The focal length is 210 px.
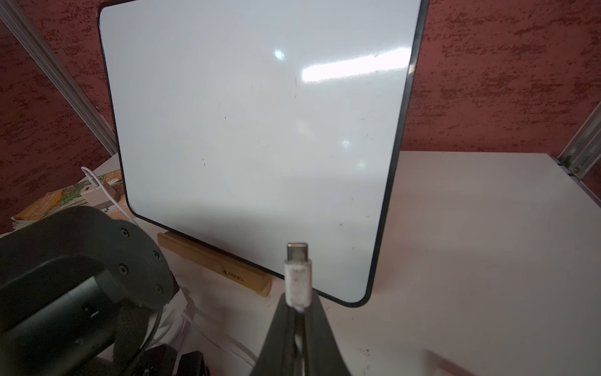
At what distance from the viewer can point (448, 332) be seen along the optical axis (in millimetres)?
241

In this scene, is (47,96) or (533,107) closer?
(533,107)

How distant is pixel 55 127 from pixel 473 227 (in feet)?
3.306

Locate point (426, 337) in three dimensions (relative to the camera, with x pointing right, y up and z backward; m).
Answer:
(0.148, -0.162, -0.240)

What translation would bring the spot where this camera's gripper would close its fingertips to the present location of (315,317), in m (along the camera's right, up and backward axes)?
(0.006, 0.006, 0.019)

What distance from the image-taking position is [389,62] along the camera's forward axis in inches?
6.44

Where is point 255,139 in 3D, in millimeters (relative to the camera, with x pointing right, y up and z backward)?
(-46, 47, -233)

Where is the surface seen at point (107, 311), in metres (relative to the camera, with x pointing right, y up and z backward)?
(-0.100, -0.062, -0.111)

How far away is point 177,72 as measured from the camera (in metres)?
0.257

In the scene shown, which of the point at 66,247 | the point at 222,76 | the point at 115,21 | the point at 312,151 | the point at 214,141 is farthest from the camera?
the point at 115,21

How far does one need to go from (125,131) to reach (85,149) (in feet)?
1.674

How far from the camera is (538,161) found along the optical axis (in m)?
0.403

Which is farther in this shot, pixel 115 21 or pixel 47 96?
pixel 47 96

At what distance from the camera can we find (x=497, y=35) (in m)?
0.341

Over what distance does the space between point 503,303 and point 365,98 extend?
288mm

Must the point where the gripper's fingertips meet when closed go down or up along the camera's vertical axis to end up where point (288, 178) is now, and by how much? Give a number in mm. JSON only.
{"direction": "up", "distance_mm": 58}

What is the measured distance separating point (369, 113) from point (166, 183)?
11.77 inches

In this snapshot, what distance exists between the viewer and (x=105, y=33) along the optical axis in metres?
0.299

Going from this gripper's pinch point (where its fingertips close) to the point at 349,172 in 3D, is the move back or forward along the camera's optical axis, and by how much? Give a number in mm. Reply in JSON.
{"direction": "forward", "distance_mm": 101}

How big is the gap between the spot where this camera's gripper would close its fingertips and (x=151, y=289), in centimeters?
9.9

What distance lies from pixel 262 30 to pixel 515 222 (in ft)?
1.428

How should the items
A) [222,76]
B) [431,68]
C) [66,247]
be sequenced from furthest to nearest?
[431,68] > [222,76] > [66,247]

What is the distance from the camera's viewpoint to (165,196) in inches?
12.83

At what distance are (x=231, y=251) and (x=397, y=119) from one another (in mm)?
250

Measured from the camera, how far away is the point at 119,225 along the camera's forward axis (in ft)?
0.442

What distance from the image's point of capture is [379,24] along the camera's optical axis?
0.161 m
